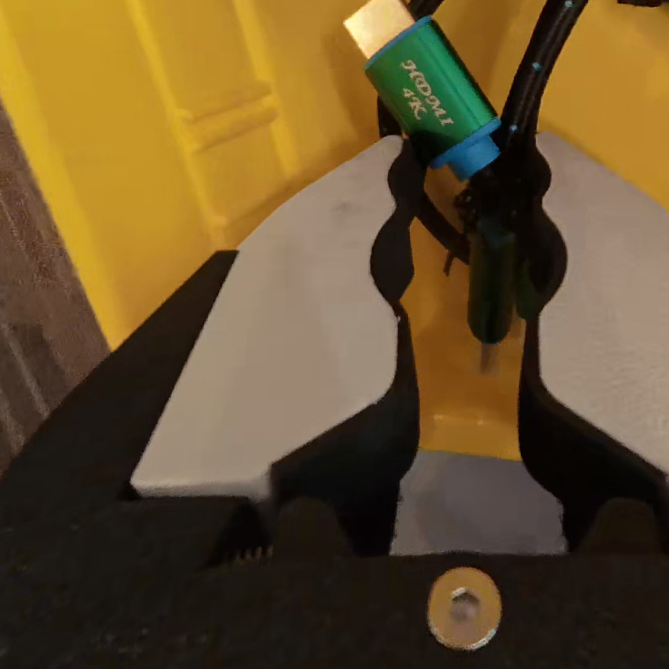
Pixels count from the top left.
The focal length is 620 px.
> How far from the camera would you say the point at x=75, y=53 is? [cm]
10.6 cm.
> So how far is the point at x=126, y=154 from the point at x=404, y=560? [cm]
8.8 cm.
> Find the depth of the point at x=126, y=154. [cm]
11.6 cm.
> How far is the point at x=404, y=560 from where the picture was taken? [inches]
2.3 in.
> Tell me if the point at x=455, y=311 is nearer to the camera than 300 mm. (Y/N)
Y.
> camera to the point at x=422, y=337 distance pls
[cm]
19.0 cm.
